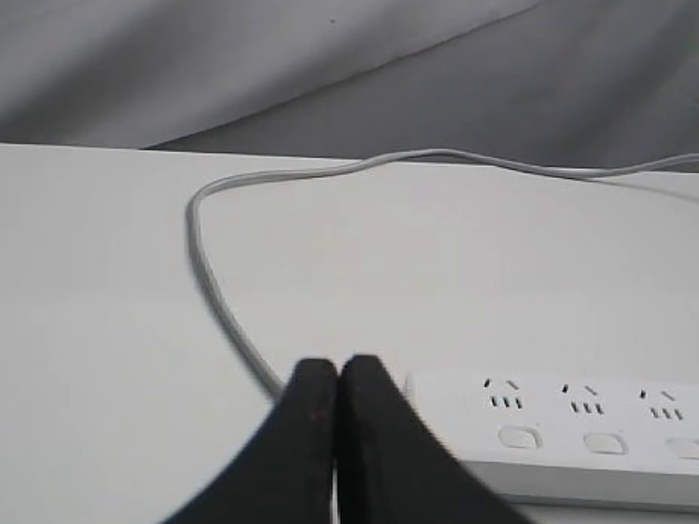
- Report the point-to-point distance between pixel 635,152 and pixel 458,263. I need it in cm. Just the number.
= 65.9
- What is the true 3D distance from pixel 254,67 to pixel 275,445? I need it in cm. Just the number.
= 86.4
- For this image, determine the depth of pixel 254,67. I need it in cm. Just the number.
= 90.4
- Tell me whether pixel 458,263 is closer to the camera than pixel 604,217. Return a boolean.
= True
